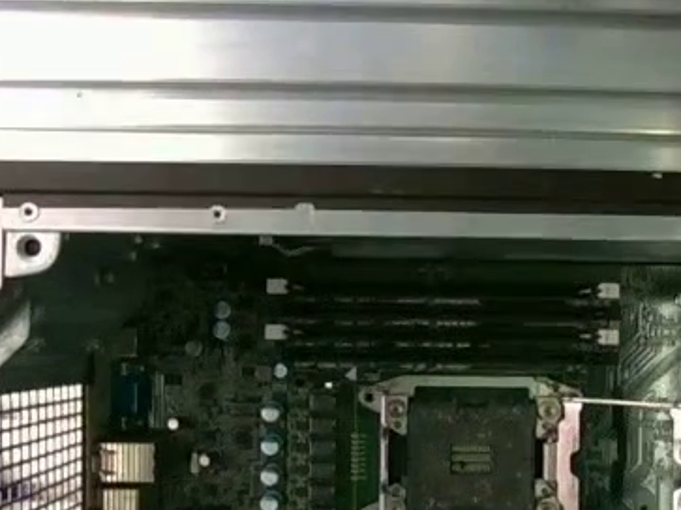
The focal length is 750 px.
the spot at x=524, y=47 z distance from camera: 0.377 meters
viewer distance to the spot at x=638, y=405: 0.327 meters
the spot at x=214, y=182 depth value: 0.203 meters
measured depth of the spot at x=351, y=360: 0.342 meters
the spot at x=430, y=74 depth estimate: 0.379 meters
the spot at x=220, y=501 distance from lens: 0.341 meters
